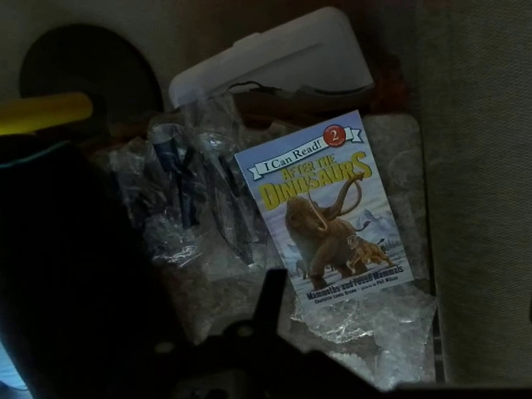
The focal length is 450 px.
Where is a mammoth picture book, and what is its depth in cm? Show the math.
Position in the image: (309, 171)
Opposite edges: (296, 132), (352, 297)
Apparent size = √((352 - 296)² + (297 - 132)²) = 174 px
Actual size ≈ 22.9 cm
Depth = focal length × actual size / apparent size = 450 × 22.9 / 174 = 59.2 cm
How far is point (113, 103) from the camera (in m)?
1.105
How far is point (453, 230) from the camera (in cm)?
47.6
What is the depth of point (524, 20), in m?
0.364
